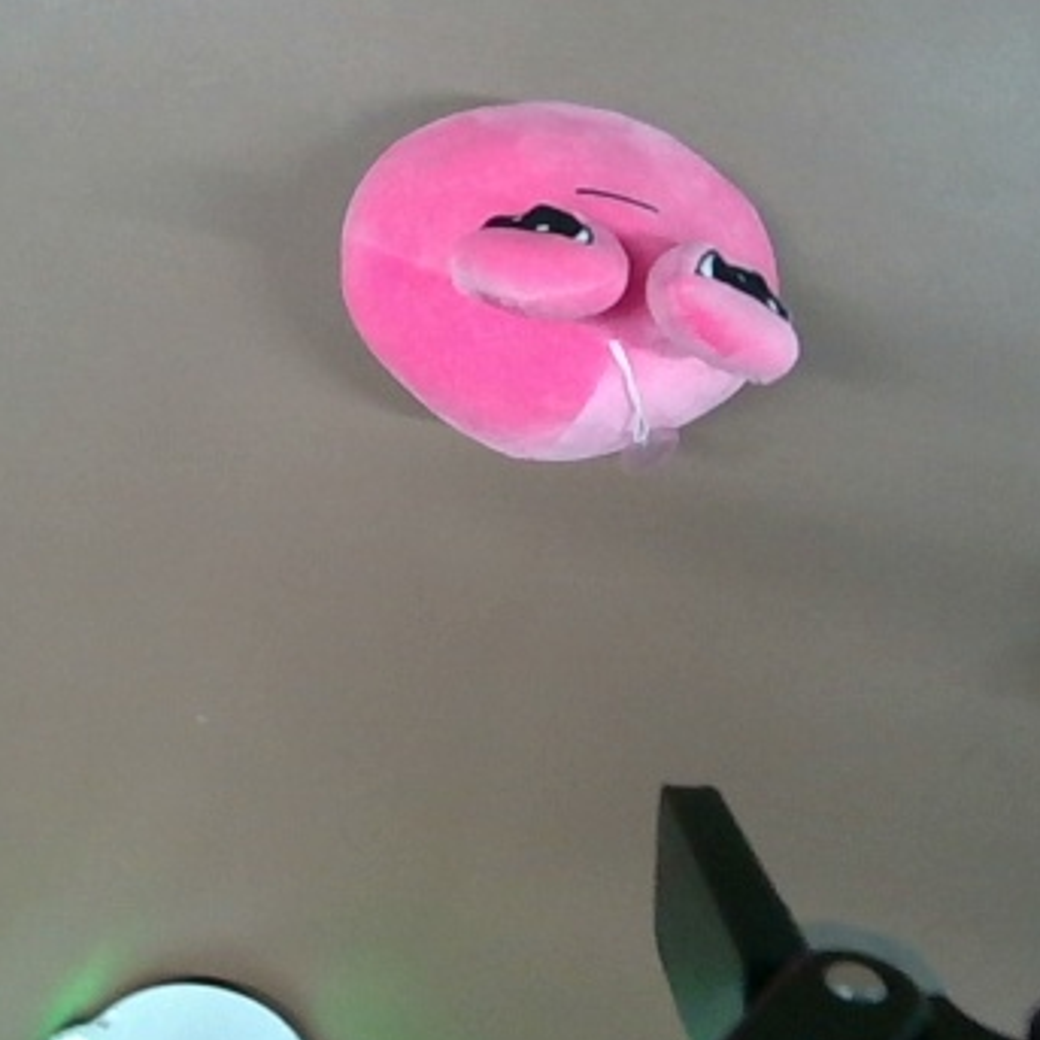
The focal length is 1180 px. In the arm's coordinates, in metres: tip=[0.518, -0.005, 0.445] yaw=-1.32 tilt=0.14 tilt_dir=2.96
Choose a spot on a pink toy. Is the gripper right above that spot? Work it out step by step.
Pink toy: pixel (556, 274)
Spot straight below the gripper: (408, 393)
Offset right in the picture ~ 0.054 m
Offset up in the picture ~ 0.058 m
Picture right, in the arm's axes = (cos(yaw), sin(yaw)) = (cos(-1.32), sin(-1.32)) = (0.248, -0.969)
Picture up, in the arm's axes = (-sin(yaw), cos(yaw)) = (0.969, 0.248)
Move = offset right * picture right + offset up * picture up = 0.054 * (0.248, -0.969) + 0.058 * (0.969, 0.248) = (0.070, -0.038) m
Target = tip + move = (0.518, -0.005) + (0.070, -0.038) = (0.588, -0.043) m
Length of the move = sqrt(0.070**2 + (-0.038)**2) = 0.080 m
Lined up (within 0.02 m)? 0.080 >= 0.02, so no
